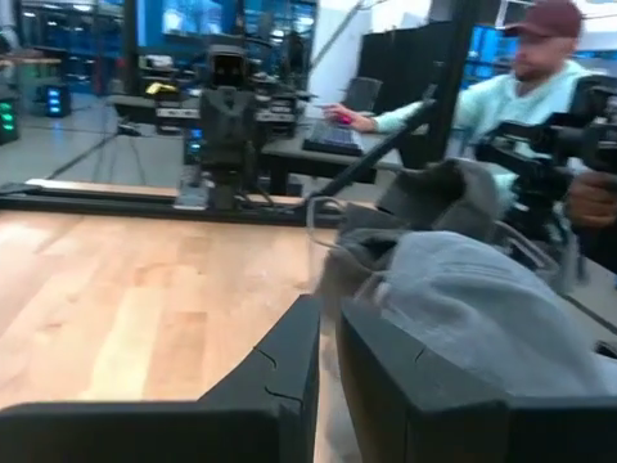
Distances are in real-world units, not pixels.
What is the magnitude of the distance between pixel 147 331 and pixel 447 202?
35.5 centimetres

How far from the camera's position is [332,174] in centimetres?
106.6

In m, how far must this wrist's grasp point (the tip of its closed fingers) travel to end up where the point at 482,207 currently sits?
0.341

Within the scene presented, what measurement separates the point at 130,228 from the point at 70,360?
323mm

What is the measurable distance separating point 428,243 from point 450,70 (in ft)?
1.705

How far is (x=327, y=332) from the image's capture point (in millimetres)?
457

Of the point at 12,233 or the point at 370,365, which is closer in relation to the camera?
the point at 370,365

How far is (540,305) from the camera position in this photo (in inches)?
9.22

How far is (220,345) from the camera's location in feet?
1.349

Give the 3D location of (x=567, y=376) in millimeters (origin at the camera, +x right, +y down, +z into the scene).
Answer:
(131, 73, 217)

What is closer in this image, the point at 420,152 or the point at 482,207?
the point at 482,207

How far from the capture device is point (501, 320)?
0.231 meters

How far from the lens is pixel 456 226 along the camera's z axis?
0.402m

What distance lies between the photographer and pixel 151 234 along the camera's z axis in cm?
63.8

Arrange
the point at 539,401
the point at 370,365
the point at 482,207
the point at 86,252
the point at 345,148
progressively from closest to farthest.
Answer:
the point at 539,401
the point at 370,365
the point at 482,207
the point at 86,252
the point at 345,148

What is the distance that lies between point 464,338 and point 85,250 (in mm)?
522

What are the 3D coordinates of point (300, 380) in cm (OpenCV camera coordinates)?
(-0.1, 2.3, 6.3)

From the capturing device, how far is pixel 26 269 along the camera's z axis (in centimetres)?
49.3

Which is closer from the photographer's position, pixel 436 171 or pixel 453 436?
pixel 453 436

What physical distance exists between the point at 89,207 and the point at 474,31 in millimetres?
701

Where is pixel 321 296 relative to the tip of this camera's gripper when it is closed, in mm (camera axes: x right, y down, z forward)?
(11, 53, 360)

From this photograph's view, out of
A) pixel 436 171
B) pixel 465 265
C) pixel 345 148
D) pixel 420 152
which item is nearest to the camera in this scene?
pixel 465 265

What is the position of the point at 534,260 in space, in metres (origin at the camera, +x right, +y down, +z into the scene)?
(0.258, 0.033, 0.492)

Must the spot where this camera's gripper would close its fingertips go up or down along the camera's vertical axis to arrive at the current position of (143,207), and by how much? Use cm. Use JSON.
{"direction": "up", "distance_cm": 6.1}

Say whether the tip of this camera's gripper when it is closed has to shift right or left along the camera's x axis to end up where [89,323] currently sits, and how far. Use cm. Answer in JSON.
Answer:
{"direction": "left", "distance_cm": 22.9}

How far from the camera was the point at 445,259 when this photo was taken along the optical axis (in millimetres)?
266

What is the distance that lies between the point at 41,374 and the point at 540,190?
840 mm
